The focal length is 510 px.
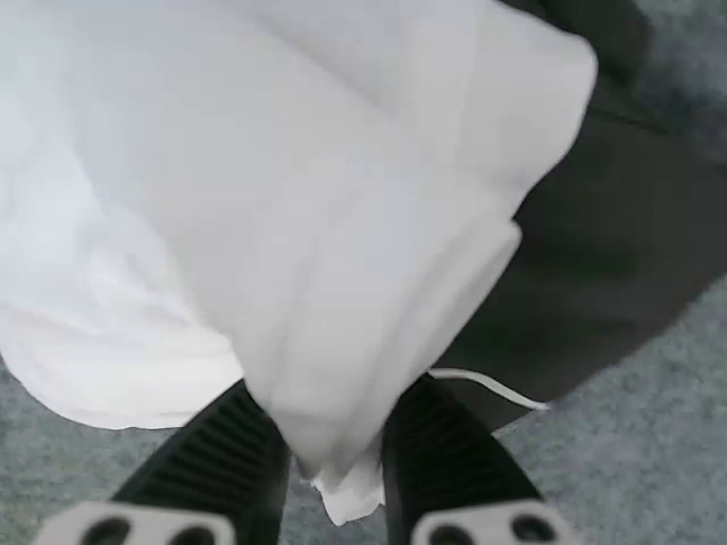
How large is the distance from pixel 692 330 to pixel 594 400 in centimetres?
4.1

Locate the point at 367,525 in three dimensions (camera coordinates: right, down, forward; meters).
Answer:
(0.004, 0.113, 0.228)

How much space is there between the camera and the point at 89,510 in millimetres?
72

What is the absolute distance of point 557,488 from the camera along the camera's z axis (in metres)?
0.211

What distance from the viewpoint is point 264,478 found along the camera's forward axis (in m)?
0.089

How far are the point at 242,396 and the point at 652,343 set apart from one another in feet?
0.475

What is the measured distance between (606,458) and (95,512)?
0.627 ft

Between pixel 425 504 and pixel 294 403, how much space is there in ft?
0.134

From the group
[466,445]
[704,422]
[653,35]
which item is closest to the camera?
[466,445]

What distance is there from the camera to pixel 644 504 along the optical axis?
8.35 inches

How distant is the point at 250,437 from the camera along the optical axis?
0.096m

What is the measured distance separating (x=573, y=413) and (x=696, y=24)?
13.3cm

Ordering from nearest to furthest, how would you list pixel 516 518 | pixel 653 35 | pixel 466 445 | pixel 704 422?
pixel 516 518 → pixel 466 445 → pixel 653 35 → pixel 704 422

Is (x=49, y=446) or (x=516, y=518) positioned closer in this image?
(x=516, y=518)

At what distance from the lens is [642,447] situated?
199 millimetres

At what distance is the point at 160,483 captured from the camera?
81 millimetres

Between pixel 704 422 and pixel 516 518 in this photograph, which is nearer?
pixel 516 518

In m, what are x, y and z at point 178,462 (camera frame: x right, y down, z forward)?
(-0.030, 0.032, 0.086)

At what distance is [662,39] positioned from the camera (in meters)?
0.138

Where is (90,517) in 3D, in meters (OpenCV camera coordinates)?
(-0.037, 0.034, 0.070)

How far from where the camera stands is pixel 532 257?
0.495ft

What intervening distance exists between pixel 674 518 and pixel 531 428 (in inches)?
3.13

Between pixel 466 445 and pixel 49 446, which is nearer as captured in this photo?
pixel 466 445
